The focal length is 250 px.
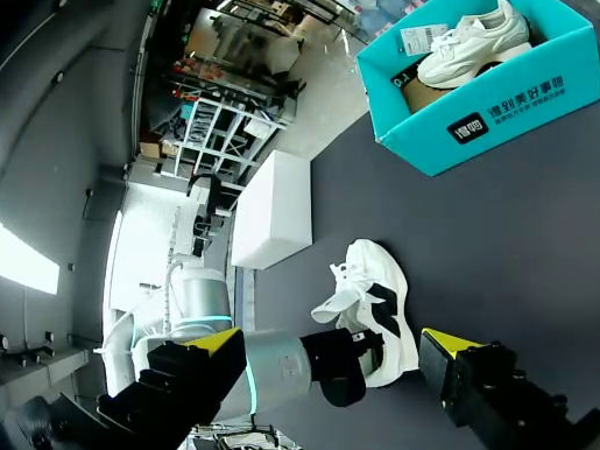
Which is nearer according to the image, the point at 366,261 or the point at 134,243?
the point at 366,261

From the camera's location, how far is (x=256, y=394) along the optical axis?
0.195 meters

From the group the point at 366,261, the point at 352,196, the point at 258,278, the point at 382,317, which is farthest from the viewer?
the point at 258,278

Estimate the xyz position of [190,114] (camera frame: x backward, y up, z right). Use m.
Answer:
(-3.101, 1.624, -1.651)

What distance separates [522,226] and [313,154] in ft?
7.930

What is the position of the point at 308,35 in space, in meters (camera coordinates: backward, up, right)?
(-4.045, 4.013, 0.005)

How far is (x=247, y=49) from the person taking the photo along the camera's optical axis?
4.107m

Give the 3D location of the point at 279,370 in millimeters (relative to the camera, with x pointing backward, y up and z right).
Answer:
(-218, -146, -26)

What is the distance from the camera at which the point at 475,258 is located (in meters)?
0.307

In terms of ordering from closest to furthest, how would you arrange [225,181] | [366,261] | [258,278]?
[366,261] < [258,278] < [225,181]

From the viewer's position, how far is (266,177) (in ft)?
2.576

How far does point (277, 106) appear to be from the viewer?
128.25 inches

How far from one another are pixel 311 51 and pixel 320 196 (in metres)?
4.093

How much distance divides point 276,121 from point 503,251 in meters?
3.532

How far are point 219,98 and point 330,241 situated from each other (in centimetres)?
317.4

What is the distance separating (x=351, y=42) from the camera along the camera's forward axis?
2464 millimetres

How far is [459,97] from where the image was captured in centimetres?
23.3

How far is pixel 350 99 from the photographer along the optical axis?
2166 millimetres

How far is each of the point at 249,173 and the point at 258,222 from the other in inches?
152.12

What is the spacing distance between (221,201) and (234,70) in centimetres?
205.5

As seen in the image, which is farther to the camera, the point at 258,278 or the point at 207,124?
the point at 207,124

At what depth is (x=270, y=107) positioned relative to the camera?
323.2 cm

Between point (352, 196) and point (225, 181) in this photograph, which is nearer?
point (352, 196)
